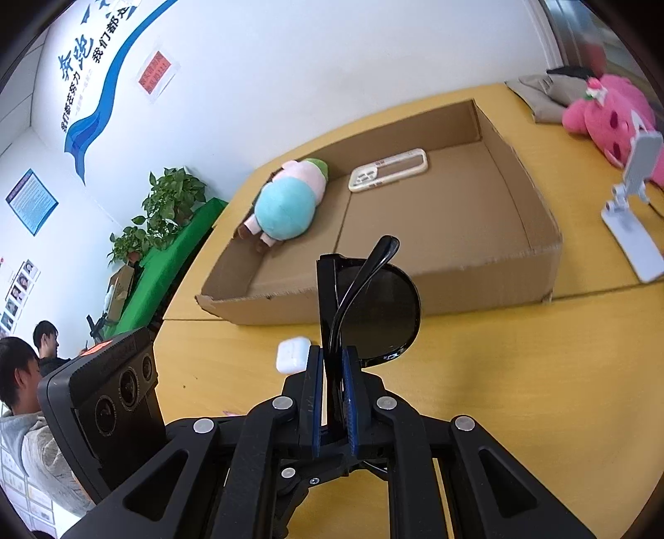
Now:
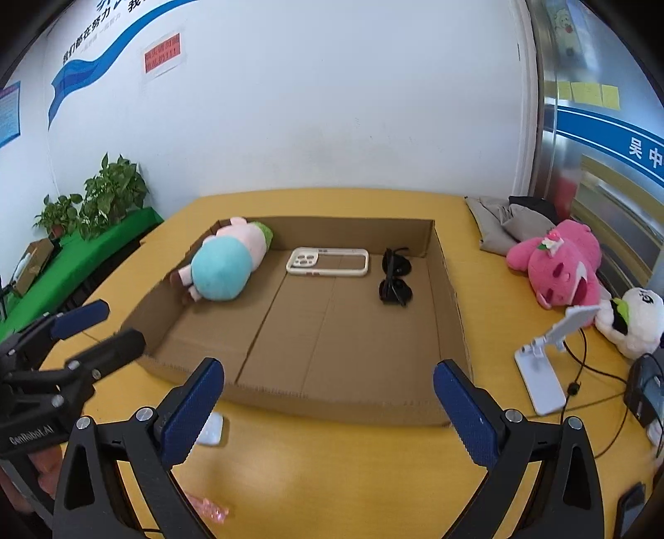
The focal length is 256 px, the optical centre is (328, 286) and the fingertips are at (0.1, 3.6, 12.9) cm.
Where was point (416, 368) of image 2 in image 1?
[497, 228]
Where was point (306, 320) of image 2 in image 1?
[379, 224]
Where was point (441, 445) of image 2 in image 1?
[546, 323]
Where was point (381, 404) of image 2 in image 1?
[460, 267]
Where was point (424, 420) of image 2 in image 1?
[518, 289]
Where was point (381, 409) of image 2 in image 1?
[462, 272]
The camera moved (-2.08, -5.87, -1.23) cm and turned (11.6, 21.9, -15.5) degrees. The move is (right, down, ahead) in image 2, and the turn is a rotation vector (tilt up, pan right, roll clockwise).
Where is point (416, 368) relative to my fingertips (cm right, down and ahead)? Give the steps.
Match in image 1: (497, 228)
Lens distortion: too large to triangulate
Estimated depth ≈ 29.0 cm
Right of the camera ≈ 10.9 cm
Down from the camera ≈ 10.2 cm
From the fingertips = (right, down, depth) - fingertips = (10.9, 10.2, 29.0) - (0.1, 3.6, 12.9) = (10.8, 6.6, 16.1) cm
Is that point where the fingertips would close? no
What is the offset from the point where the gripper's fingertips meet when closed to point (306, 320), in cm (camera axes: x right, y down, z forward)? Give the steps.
Match in image 1: (379, 224)
Lens distortion: small
With the camera's turn undone = (379, 224) rotated by (-11.6, -21.9, 15.5) degrees = (288, 279)
Shift in y = 279 - 320 = -41 px
Pixels from centre = 279 - 286 = -7 px
Depth = (focal length × move down - pixels from centre × move ahead) / shift = (256 × (-5.87) - (-7) × (-1.23)) / (-41) = (-1502.72 - 8.61) / (-41) = -1511.33 / (-41) = 36.9 cm
Right of the camera = (x - centre x) × depth / focal length = (306 - 328) × 36.9 / 256 = -3.2 cm
Down from the camera = (y - centre y) × depth / focal length = (320 - 286) × 36.9 / 256 = 4.9 cm
From the fingertips = (right, down, depth) - fingertips = (-3.2, 4.9, 36.9) - (0.1, 3.6, 12.9) = (-3.3, 1.3, 24.0) cm
Is that point where the fingertips would close? no
